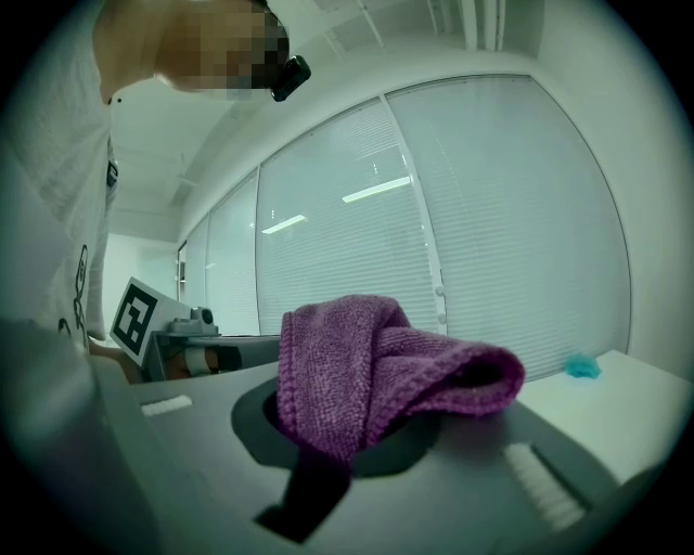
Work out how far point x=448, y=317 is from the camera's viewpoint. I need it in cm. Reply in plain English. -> Looking through the camera, point x=448, y=317 is about 58.0 centimeters away.
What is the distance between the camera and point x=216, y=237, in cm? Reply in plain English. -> From where the picture was taken, point x=216, y=237 is about 154.4 centimeters away.
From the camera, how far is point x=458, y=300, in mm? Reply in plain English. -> The distance from the camera to point x=458, y=300 is 570 millimeters.
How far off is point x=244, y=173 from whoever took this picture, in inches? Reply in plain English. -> In this image, the depth of point x=244, y=173 is roughly 52.1 inches.
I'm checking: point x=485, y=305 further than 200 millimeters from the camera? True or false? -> true
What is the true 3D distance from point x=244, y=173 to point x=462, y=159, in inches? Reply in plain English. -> As the crow flies, point x=244, y=173 to point x=462, y=159 is 69.4 inches.
